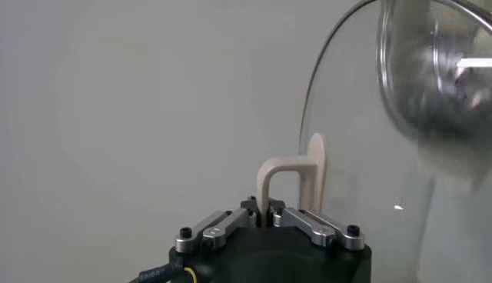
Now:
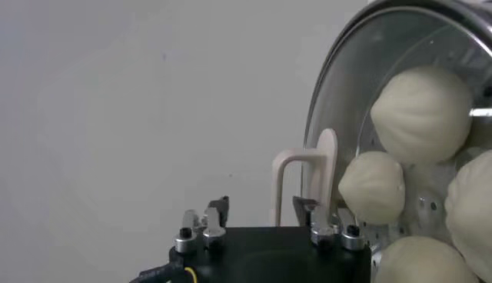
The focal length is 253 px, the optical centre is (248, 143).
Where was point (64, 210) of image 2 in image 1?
[142, 90]
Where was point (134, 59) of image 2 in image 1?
out of view
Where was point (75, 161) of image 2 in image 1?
[150, 43]
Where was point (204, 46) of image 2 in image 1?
out of view
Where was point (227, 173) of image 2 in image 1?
[290, 52]
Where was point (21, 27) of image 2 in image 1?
out of view
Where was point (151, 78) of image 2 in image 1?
out of view
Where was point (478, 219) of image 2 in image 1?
out of view
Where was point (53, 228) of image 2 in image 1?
[134, 107]
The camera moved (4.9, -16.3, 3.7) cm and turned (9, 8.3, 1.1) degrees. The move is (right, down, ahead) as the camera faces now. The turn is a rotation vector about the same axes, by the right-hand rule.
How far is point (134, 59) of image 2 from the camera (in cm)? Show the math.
Same point in image 1: out of view, so can't triangulate
Estimated depth ≈ 48.6 cm
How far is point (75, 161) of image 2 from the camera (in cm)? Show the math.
Same point in image 1: (150, 43)
Lens distortion: small
With the camera's turn undone = (150, 43) rotated by (-9, -8.3, -1.1) degrees = (110, 84)
Disparity in y = 84 - 161 = -77 px
Pixels from centre = 84 - 143 = -59 px
Depth = (focal length × move down - pixels from centre × move ahead) / disparity = (253 × (-16.3) - (-59) × 3.7) / (-77) = (-4123.9 - (-218.3)) / (-77) = -3905.6 / (-77) = 50.7 cm
